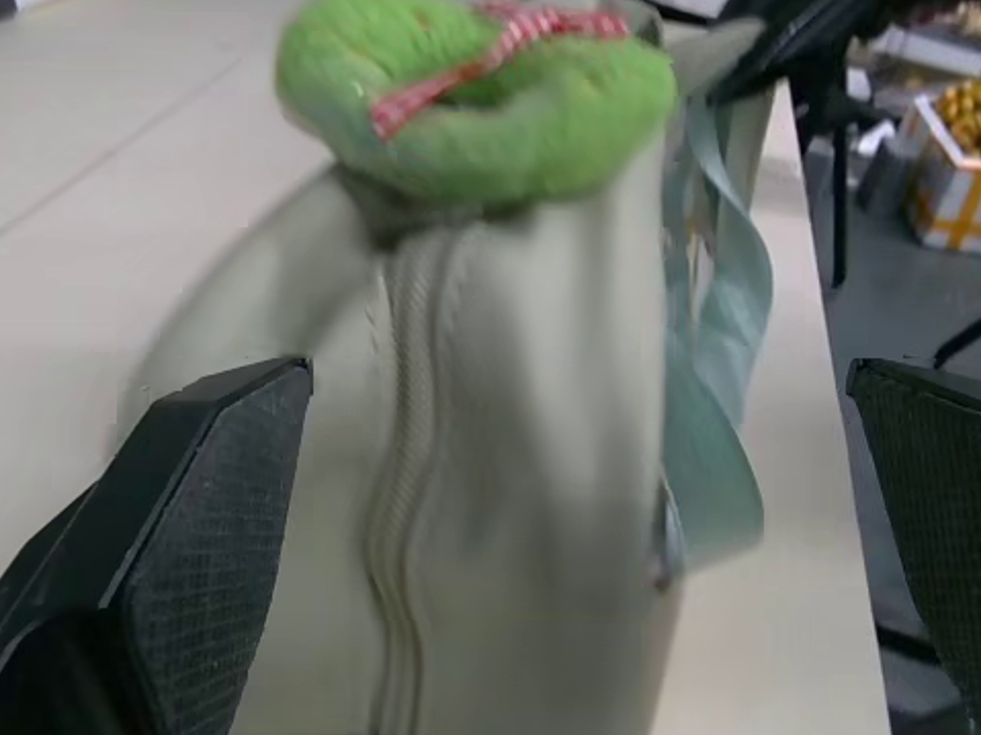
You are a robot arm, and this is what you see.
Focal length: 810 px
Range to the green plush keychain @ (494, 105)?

13.6 centimetres

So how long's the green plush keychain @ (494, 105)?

6.6 centimetres

